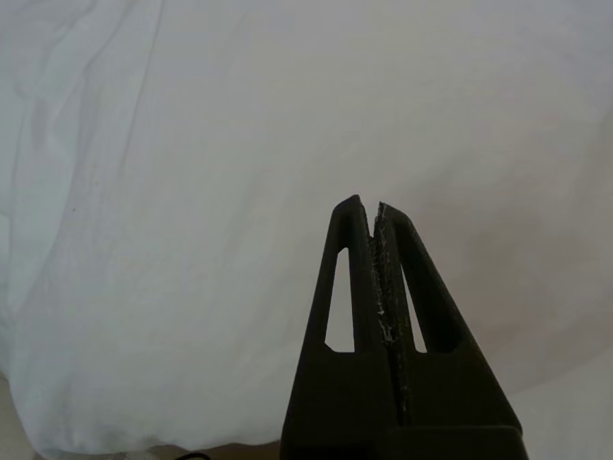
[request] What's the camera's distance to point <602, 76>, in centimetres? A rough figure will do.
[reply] ~17 cm
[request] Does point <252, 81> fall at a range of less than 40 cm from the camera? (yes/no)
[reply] yes
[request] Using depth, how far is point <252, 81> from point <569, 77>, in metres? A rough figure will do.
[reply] ~0.14 m
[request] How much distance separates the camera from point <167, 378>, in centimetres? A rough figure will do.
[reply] ~27 cm
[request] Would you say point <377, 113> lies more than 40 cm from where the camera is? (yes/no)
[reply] no
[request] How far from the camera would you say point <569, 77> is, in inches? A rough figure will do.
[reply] ~7 in
